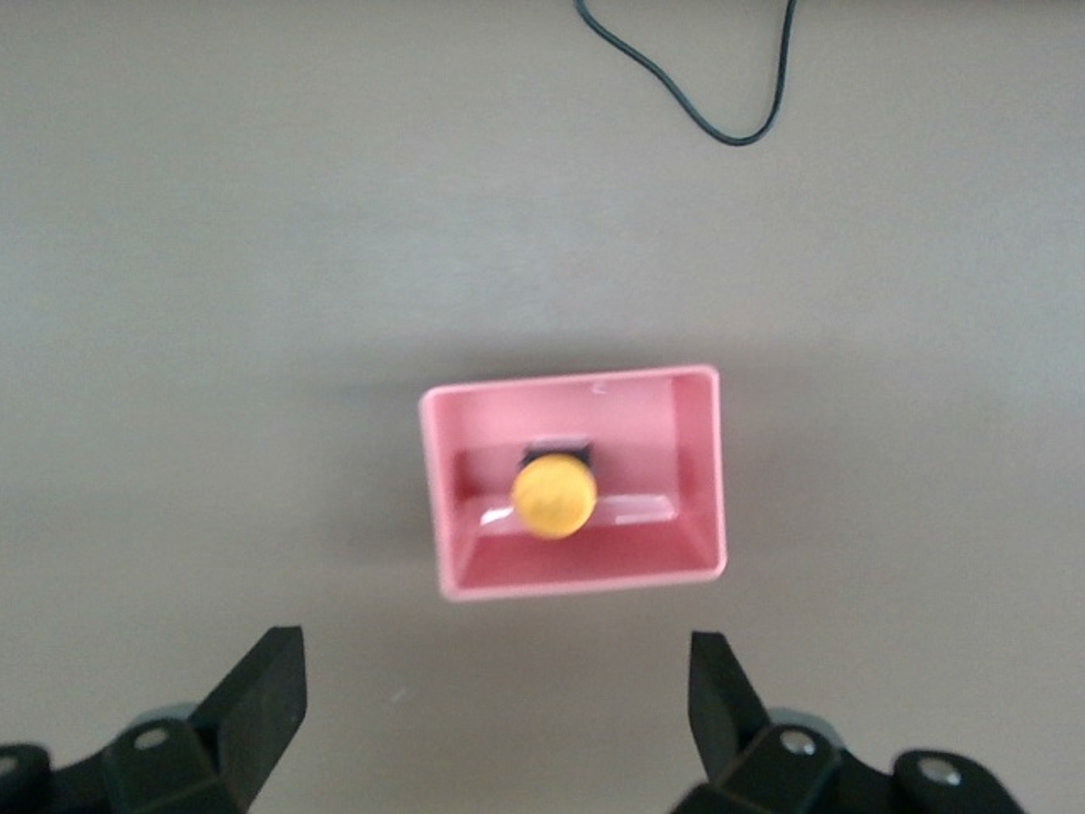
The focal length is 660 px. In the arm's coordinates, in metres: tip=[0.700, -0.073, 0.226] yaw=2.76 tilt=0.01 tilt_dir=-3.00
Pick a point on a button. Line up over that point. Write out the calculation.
Button: pixel (555, 496)
Spot straight below the gripper: (519, 498)
Error right in the image ≈ 0.018 m
Error up in the image ≈ 0.002 m
Image right, in the arm's axes = (cos(yaw), sin(yaw)) = (cos(2.76), sin(2.76)) = (-0.928, 0.372)
Image up, in the arm's axes = (-sin(yaw), cos(yaw)) = (-0.372, -0.928)
Move = error right × image right + error up × image up = 0.018 × (-0.928, 0.372) + 0.002 × (-0.372, -0.928) = (-0.017, 0.005) m
Target = tip + move = (0.700, -0.073) + (-0.017, 0.005) = (0.683, -0.068) m
Length of the move = √((-0.017)² + 0.005²) = 0.018 m
Lined up to begin with (within 0.02 m)? 0.018 < 0.02, so yes
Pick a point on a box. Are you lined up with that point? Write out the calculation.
Box: pixel (704, 460)
Spot straight below the gripper: (519, 498)
Error right in the image ≈ 0.099 m
Error up in the image ≈ 0.011 m
Image right, in the arm's axes = (cos(yaw), sin(yaw)) = (cos(2.76), sin(2.76)) = (-0.928, 0.372)
Image up, in the arm's axes = (-sin(yaw), cos(yaw)) = (-0.372, -0.928)
Move = error right × image right + error up × image up = 0.099 × (-0.928, 0.372) + 0.011 × (-0.372, -0.928) = (-0.096, 0.027) m
Target = tip + move = (0.700, -0.073) + (-0.096, 0.027) = (0.604, -0.046) m
Length of the move = √((-0.096)² + 0.027²) = 0.100 m
Lined up (within 0.02 m)? 0.100 ≥ 0.02, so no
